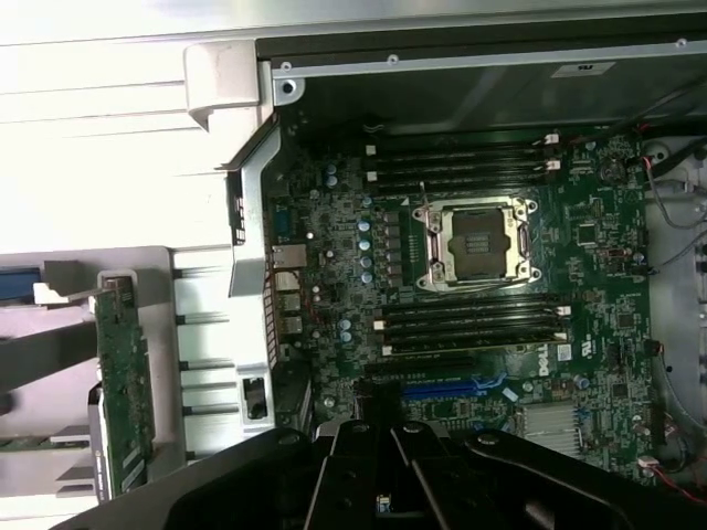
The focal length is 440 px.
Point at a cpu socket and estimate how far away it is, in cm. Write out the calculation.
Position in the image: (477, 236)
Edge pixels: (426, 247), (528, 241)
Apparent size = √((528 − 426)² + (247 − 241)²) = 102 px
True size ≈ 8.2 cm
Depth = focal length × true size ÷ apparent size = 440 × 8.2 ÷ 102 = 35.4 cm
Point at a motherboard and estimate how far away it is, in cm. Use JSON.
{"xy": [460, 275], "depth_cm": 35.0}
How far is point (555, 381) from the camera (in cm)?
35.7
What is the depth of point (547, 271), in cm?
35.4
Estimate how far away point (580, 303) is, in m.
0.355
